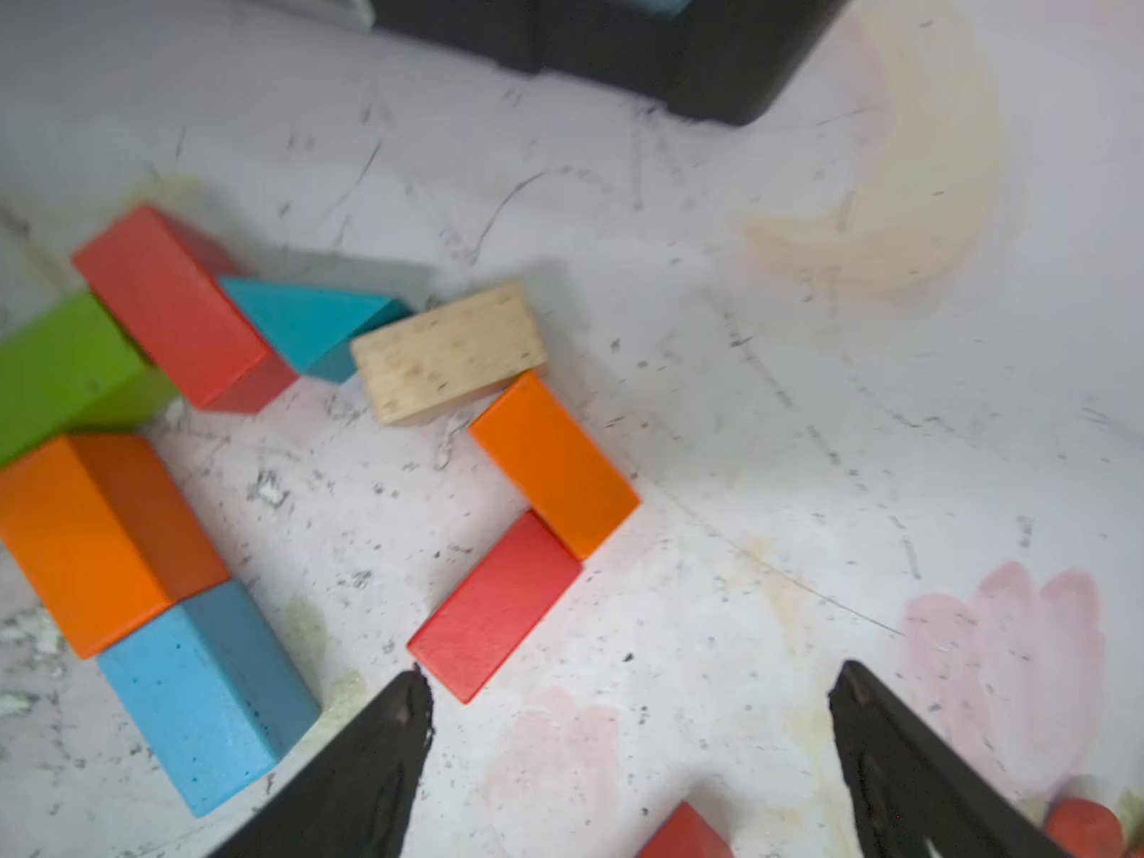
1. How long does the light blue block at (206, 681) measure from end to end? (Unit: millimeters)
I'd say 57 mm.
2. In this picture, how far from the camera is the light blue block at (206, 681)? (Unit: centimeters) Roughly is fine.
About 15 cm from the camera.
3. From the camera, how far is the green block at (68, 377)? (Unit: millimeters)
I'd estimate 149 mm.
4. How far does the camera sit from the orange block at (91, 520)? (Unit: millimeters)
It's 149 mm away.
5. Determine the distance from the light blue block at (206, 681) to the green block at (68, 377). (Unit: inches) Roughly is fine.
My estimate is 4 in.
